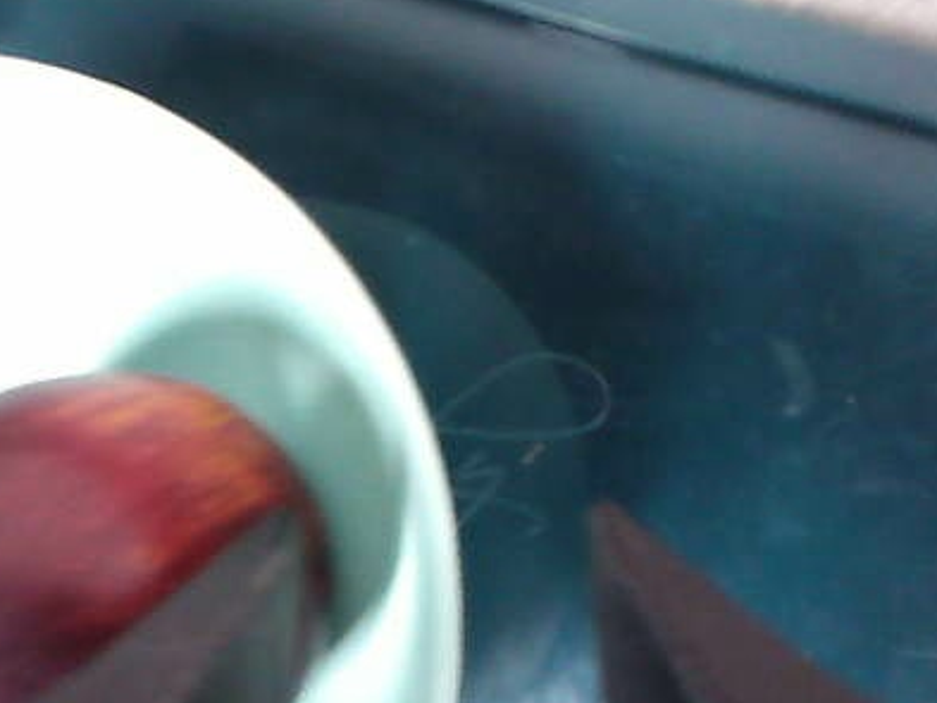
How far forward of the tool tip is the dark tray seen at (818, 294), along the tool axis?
Estimated 0.035 m.
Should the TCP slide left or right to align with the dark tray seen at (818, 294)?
The dark tray seen at (818, 294)? right.
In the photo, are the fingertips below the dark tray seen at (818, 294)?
Yes.
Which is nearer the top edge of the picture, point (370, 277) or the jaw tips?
Point (370, 277) is closer to the top edge than the jaw tips.
